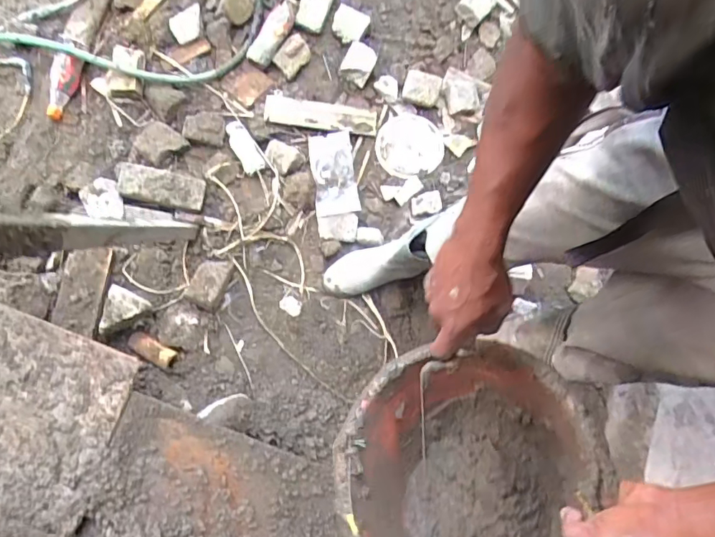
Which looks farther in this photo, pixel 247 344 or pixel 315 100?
pixel 315 100

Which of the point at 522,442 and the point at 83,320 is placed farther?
the point at 83,320

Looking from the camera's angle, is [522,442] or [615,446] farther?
[615,446]

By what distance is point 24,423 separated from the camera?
100.0 centimetres

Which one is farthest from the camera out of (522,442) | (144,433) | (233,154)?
(233,154)

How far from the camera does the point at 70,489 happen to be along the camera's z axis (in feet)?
3.127

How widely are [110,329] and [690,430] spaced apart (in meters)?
1.244

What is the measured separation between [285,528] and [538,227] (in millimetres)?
822

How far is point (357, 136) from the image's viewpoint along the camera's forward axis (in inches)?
53.72

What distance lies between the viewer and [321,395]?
1218mm

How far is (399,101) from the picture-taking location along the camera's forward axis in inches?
55.02

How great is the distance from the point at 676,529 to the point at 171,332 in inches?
40.58

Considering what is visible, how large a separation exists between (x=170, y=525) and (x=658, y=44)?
111.2 centimetres

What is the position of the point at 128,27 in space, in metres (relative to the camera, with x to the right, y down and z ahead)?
(-0.698, -0.731, 1.469)

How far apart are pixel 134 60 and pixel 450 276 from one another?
4.124 feet

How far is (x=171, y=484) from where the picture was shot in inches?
39.82

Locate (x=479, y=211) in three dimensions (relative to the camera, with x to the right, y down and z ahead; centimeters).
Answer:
(11.5, -5.5, 49.6)

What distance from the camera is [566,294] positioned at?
137.6 centimetres

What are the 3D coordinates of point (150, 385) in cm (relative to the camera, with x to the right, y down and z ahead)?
(-49.0, 27.8, 115.1)

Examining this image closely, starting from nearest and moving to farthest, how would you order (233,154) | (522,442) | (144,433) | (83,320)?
(522,442) < (144,433) < (83,320) < (233,154)

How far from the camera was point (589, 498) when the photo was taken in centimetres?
47.0

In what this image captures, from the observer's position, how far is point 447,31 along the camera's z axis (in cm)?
146.1

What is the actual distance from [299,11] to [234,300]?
832 millimetres
